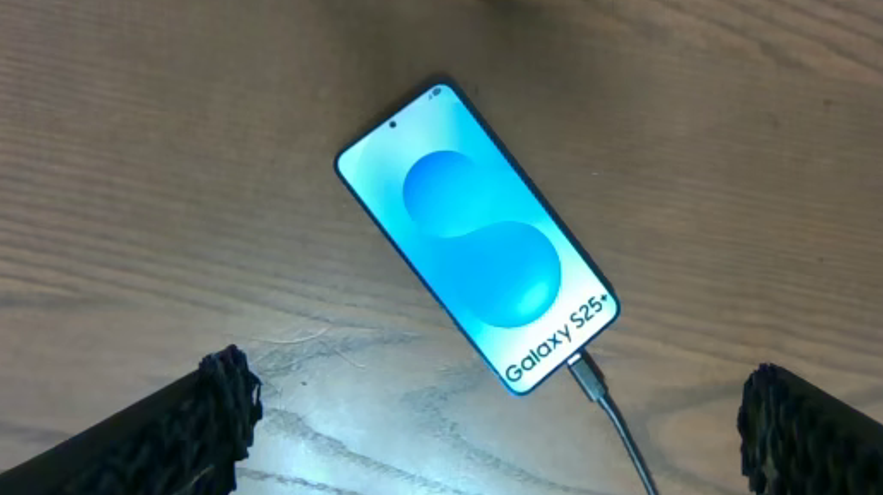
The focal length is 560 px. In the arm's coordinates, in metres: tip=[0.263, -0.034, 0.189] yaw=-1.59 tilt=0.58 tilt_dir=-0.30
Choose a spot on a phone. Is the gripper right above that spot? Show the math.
Phone: pixel (477, 261)
Going straight down, the gripper lands at: (428, 301)
Offset right in the picture ≈ 0.024 m
Offset up in the picture ≈ 0.020 m
Picture right, in the arm's axes = (cos(yaw), sin(yaw)) = (cos(-1.59), sin(-1.59)) = (-0.019, -1.000)
Picture up, in the arm's axes = (-sin(yaw), cos(yaw)) = (1.000, -0.019)
Move = offset right · picture right + offset up · picture up = 0.024 · (-0.019, -1.000) + 0.020 · (1.000, -0.019) = (0.020, -0.024) m
Target = tip + move = (0.263, -0.034) + (0.020, -0.024) = (0.283, -0.058) m
Length of the move = √(0.020² + (-0.024)²) = 0.031 m
Lined up (within 0.02 m)? 0.031 ≥ 0.02, so no
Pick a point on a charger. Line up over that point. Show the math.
Charger: pixel (588, 377)
Going straight down, the gripper lands at: (428, 301)
Offset right in the picture ≈ 0.085 m
Offset up in the picture ≈ -0.041 m
Picture right, in the arm's axes = (cos(yaw), sin(yaw)) = (cos(-1.59), sin(-1.59)) = (-0.019, -1.000)
Picture up, in the arm's axes = (-sin(yaw), cos(yaw)) = (1.000, -0.019)
Move = offset right · picture right + offset up · picture up = 0.085 · (-0.019, -1.000) + (-0.041) · (1.000, -0.019) = (-0.043, -0.084) m
Target = tip + move = (0.263, -0.034) + (-0.043, -0.084) = (0.220, -0.118) m
Length of the move = √((-0.043)² + (-0.084)²) = 0.094 m
Lined up before moving (within 0.02 m)? 0.094 ≥ 0.02, so no
